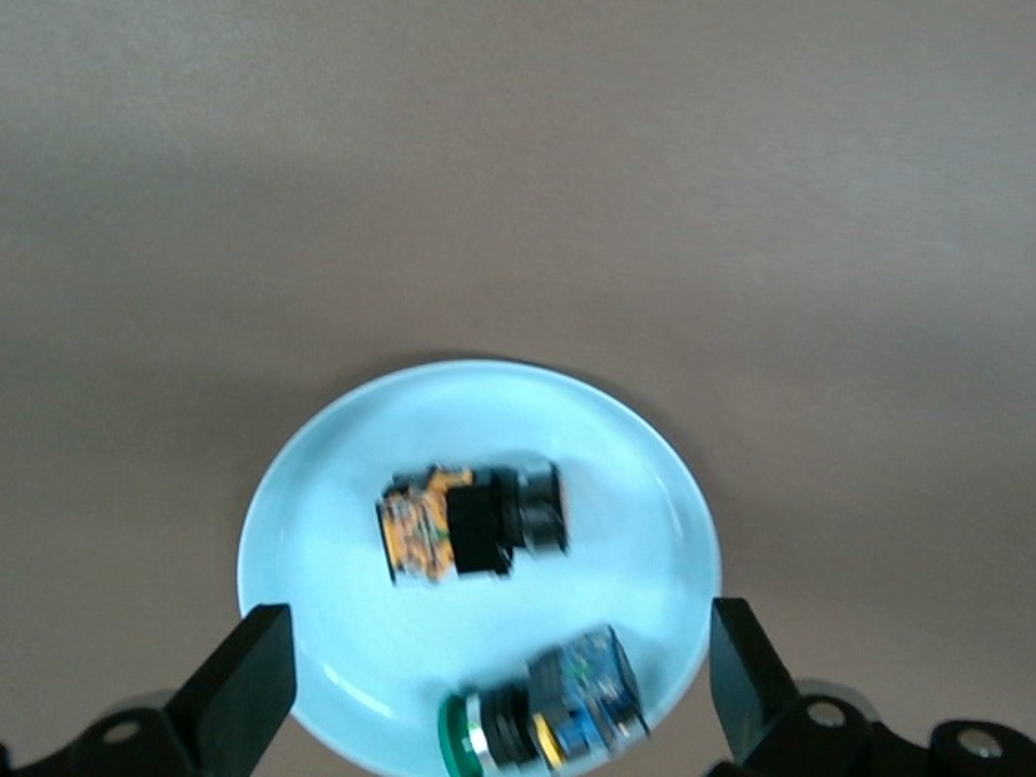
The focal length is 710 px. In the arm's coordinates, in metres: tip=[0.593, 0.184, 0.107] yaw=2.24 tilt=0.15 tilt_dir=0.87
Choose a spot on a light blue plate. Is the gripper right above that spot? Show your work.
Light blue plate: pixel (382, 650)
Spot straight below the gripper: (515, 435)
Offset right in the image ~ -0.058 m
Offset up in the image ~ -0.093 m
Image right, in the arm's axes = (cos(yaw), sin(yaw)) = (cos(2.24), sin(2.24)) = (-0.620, 0.784)
Image up, in the arm's axes = (-sin(yaw), cos(yaw)) = (-0.784, -0.620)
Move = offset right * image right + offset up * image up = -0.058 * (-0.620, 0.784) + (-0.093) * (-0.784, -0.620) = (0.109, 0.012) m
Target = tip + move = (0.593, 0.184) + (0.109, 0.012) = (0.702, 0.196) m
Distance to move = sqrt(0.109**2 + 0.012**2) = 0.110 m
Lined up (within 0.02 m)? 0.110 >= 0.02, so no
